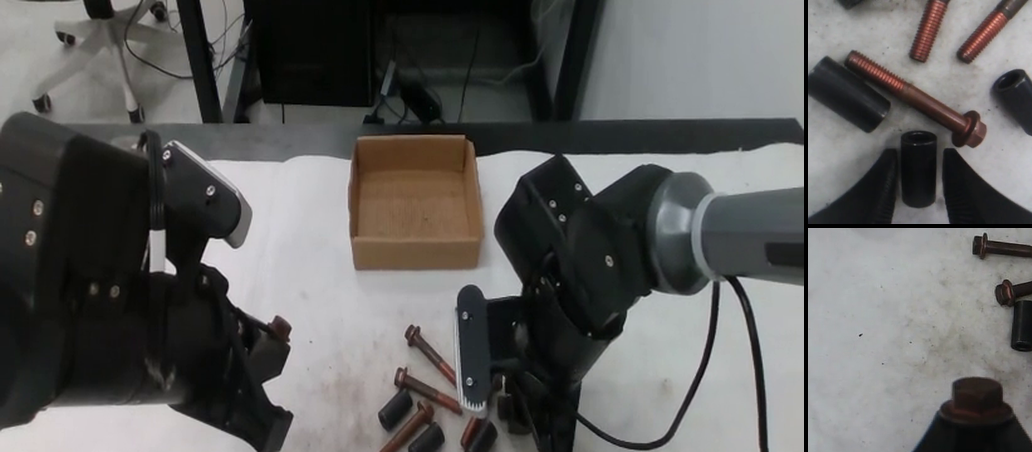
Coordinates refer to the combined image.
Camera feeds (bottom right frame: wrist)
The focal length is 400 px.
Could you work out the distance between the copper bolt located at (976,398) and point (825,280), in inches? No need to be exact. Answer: 9 in
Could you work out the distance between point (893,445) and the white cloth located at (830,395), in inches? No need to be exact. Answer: 2 in
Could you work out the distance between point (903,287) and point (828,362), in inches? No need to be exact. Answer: 3 in
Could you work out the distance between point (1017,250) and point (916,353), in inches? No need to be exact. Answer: 4 in
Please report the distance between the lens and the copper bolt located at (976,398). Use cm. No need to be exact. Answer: 10 cm
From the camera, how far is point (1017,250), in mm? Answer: 303 mm
